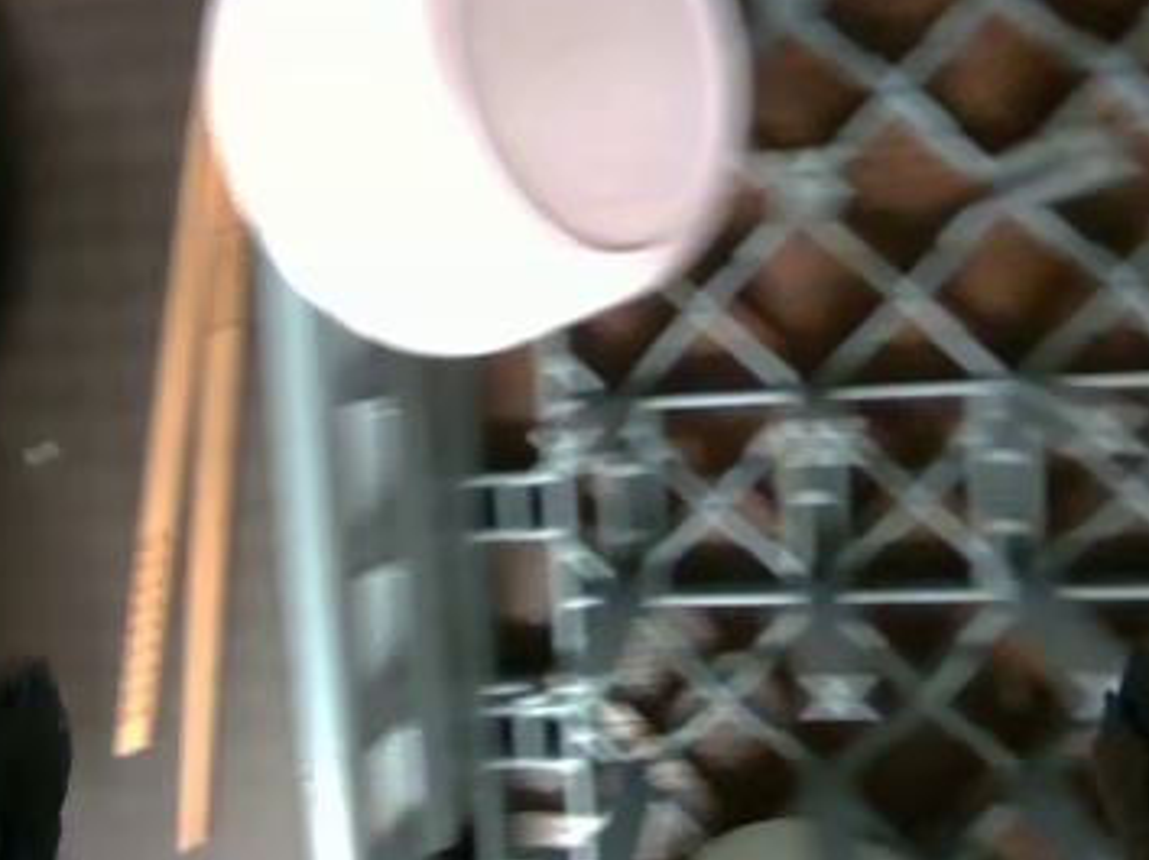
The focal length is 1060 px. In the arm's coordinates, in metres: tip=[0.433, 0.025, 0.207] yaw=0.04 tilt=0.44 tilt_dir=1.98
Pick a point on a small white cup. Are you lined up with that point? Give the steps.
Small white cup: pixel (481, 76)
Where the gripper would land: (696, 464)
Offset right in the image ≈ -0.033 m
Offset up in the image ≈ 0.083 m
Image right, in the arm's axes = (cos(yaw), sin(yaw)) = (cos(0.04), sin(0.04)) = (0.999, 0.040)
Image up, in the arm's axes = (-sin(yaw), cos(yaw)) = (-0.040, 0.999)
Move = offset right * image right + offset up * image up = -0.033 * (0.999, 0.040) + 0.083 * (-0.040, 0.999) = (-0.036, 0.082) m
Goal = tip + move = (0.433, 0.025) + (-0.036, 0.082) = (0.397, 0.107) m
Distance to move = sqrt((-0.036)^2 + 0.082^2) = 0.090 m
Lined up (within 0.02 m)? 0.090 >= 0.02, so no
